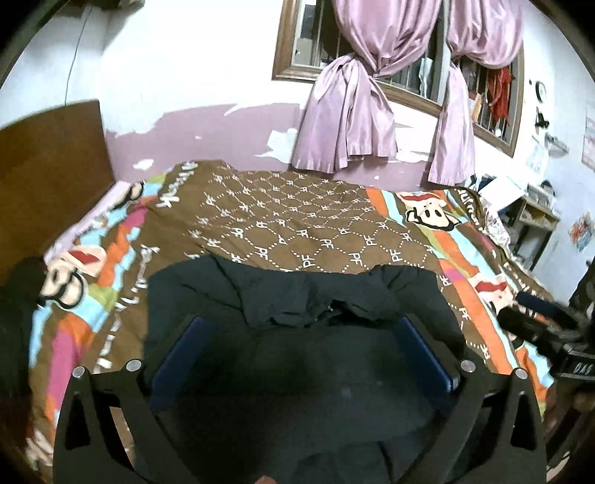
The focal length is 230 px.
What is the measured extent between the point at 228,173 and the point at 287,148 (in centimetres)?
33.5

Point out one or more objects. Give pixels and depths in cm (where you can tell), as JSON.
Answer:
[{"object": "shelf", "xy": [536, 220]}, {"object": "black garment", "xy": [298, 283], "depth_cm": 32.8}]

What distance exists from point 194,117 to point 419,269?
37.15 inches

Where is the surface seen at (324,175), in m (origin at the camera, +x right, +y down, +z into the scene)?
(0.110, -0.323, 0.951)

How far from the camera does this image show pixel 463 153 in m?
0.89

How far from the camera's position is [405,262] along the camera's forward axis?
0.46m

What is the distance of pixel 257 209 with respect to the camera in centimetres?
60.6

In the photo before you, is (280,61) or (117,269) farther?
(280,61)

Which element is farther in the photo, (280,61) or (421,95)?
(421,95)

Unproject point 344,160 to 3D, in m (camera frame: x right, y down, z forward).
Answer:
(0.186, -0.360, 0.854)

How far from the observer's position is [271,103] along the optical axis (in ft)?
2.54

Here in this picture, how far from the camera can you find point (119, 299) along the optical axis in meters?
0.34

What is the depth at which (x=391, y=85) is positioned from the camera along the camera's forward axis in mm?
767

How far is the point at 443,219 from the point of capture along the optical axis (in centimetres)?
83.7

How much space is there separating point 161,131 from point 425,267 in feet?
3.46

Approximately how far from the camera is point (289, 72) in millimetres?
703

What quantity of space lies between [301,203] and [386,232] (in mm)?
272

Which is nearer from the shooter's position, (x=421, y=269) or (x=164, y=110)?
(x=421, y=269)
